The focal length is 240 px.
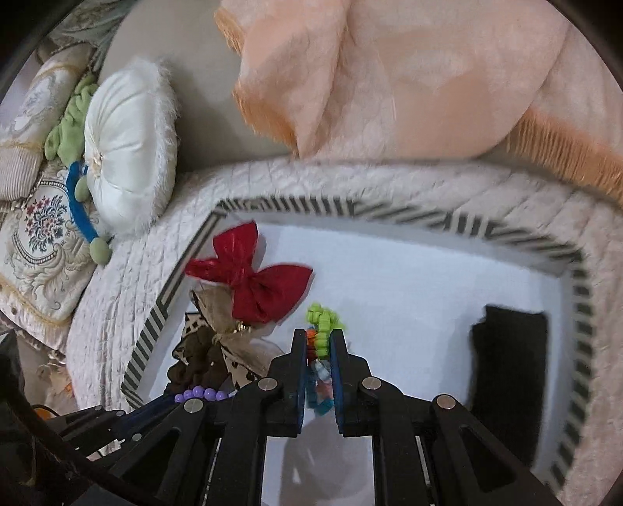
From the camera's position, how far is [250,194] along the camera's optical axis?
29.1cm

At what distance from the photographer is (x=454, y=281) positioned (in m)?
0.144

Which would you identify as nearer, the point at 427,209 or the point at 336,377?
the point at 336,377

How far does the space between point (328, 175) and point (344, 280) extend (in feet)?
0.471

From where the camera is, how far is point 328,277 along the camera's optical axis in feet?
0.593

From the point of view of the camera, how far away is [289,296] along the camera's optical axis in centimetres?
17.3

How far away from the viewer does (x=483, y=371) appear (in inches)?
3.69

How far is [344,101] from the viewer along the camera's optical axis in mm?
207

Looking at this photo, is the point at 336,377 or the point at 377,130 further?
the point at 377,130

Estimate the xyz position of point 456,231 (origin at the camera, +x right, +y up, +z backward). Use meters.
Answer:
(0.097, 0.031, -0.140)

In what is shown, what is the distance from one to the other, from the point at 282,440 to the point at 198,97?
47.8 cm

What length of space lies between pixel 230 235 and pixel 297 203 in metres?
0.069

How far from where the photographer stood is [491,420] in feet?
0.241

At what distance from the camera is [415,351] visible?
133 mm

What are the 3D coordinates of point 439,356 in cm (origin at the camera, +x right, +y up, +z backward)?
(7.6, -4.8, -12.6)

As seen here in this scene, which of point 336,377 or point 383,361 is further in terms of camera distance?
point 383,361

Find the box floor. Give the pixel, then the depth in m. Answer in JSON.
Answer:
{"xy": [409, 288], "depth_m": 0.155}

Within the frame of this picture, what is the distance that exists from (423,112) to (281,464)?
12.06 inches

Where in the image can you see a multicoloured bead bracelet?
[322,327]
